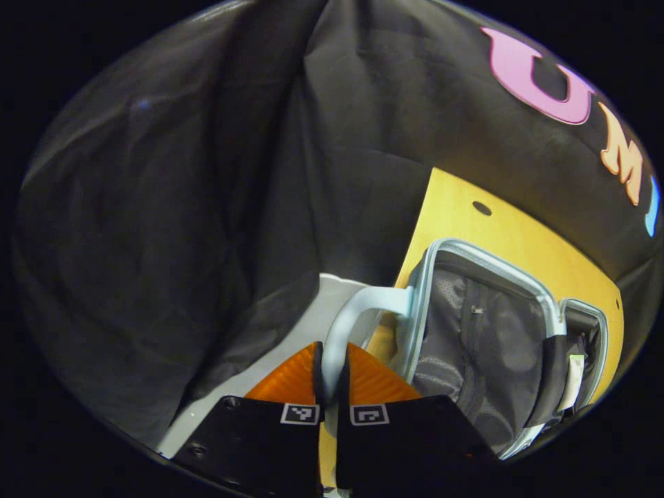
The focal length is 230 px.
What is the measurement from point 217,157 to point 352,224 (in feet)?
1.785

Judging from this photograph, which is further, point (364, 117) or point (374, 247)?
point (374, 247)

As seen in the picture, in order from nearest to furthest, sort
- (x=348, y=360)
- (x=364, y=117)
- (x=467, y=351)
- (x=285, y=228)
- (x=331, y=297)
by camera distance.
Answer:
(x=348, y=360)
(x=467, y=351)
(x=364, y=117)
(x=285, y=228)
(x=331, y=297)

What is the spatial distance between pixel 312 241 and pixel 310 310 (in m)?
0.374

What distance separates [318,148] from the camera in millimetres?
580

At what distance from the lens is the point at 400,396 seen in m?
0.071

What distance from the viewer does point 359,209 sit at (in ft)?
2.352

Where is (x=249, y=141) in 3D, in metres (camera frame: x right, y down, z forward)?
(-0.164, -0.243, 0.370)

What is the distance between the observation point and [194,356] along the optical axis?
43.0 centimetres

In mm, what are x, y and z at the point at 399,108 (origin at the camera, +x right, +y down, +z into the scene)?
(165, -395, 426)

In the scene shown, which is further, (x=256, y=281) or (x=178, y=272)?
(x=256, y=281)

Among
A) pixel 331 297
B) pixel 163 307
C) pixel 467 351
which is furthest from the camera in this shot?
pixel 331 297

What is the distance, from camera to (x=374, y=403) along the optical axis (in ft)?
0.219

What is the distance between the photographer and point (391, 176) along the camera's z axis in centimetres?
58.2

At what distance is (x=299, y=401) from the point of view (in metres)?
0.066

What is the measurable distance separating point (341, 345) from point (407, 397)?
57 millimetres

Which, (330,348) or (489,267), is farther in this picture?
(489,267)

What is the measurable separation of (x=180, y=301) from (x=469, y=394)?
0.488 metres

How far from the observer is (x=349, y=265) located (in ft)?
3.189

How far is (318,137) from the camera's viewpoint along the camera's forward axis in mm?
554

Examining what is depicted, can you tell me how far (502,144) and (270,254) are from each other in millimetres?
745

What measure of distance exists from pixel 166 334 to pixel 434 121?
0.814m

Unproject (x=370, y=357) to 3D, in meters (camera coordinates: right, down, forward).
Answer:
(0.022, 0.071, 0.111)
